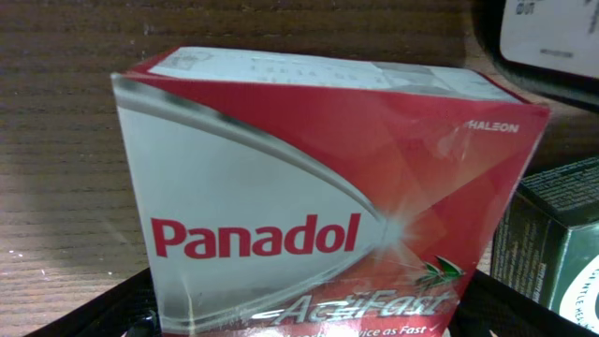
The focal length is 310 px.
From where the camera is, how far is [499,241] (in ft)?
0.34

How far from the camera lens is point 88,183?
0.259 feet

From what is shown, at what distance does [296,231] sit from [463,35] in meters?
0.06

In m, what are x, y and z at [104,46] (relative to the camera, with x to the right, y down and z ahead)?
(-0.043, -0.026, 0.065)

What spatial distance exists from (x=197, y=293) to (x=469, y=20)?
0.283 ft

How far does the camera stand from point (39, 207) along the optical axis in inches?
3.17

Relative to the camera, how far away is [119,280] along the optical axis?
9.5cm

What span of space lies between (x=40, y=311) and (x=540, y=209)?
0.15 metres

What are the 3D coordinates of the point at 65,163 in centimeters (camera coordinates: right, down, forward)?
(-5.9, -0.1, 7.6)

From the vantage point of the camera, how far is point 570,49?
0.05m

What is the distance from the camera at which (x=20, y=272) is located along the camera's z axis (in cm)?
8.9

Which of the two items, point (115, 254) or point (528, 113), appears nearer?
point (528, 113)

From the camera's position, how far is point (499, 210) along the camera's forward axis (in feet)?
0.20

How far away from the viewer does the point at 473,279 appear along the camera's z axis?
7.7cm

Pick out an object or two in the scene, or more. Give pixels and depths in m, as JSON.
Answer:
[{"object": "red box", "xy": [309, 206], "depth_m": 0.055}]

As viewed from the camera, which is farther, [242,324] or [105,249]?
[105,249]

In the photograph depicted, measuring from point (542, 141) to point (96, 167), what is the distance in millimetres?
126
